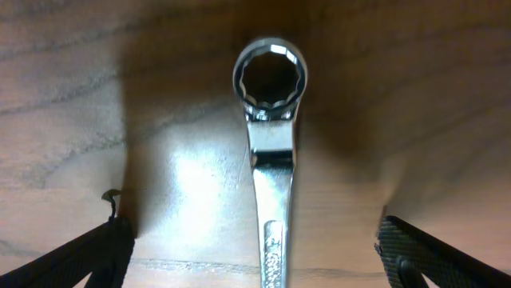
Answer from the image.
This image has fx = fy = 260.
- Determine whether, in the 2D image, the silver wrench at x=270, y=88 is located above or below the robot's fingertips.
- Above
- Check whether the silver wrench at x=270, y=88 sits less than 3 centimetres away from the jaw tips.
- No
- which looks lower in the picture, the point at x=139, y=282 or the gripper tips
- The point at x=139, y=282
